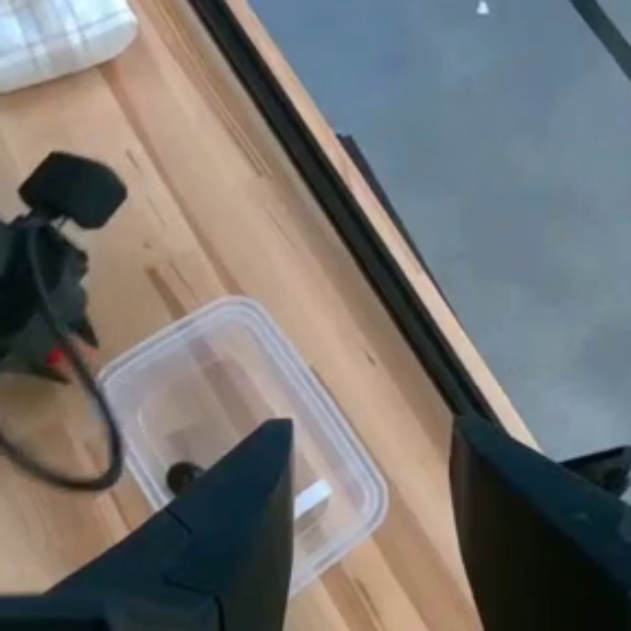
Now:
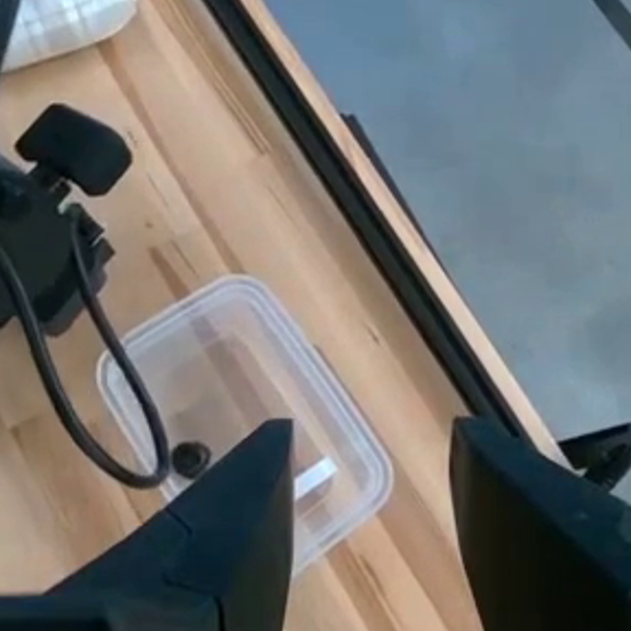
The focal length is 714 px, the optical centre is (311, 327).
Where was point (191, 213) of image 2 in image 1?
[190, 235]
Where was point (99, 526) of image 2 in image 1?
[94, 547]
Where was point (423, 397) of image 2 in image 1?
[420, 420]
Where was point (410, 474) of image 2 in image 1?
[406, 496]
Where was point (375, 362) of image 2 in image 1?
[372, 384]
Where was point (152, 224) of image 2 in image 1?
[150, 245]
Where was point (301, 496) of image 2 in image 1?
[297, 514]
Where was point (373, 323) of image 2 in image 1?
[370, 345]
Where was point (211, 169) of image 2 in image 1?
[210, 191]
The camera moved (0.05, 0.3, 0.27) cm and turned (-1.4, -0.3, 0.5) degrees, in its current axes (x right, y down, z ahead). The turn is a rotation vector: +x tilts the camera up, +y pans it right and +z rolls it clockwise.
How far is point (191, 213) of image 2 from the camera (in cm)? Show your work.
In image 1: (190, 235)
Lens distortion: small
Without the rotation = (190, 235) rotated by (1.4, 0.3, -0.5) degrees = (193, 218)
Disparity in y = 218 - 213 = 5 px, too small to triangulate
Estimated depth ≈ 53.0 cm
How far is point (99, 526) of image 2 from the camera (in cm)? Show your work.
In image 1: (94, 547)
Lens distortion: small
Without the rotation = (94, 547) rotated by (1.4, 0.3, -0.5) degrees = (101, 530)
Disparity in y = 530 - 526 = 4 px, too small to triangulate
Estimated depth ≈ 44.7 cm
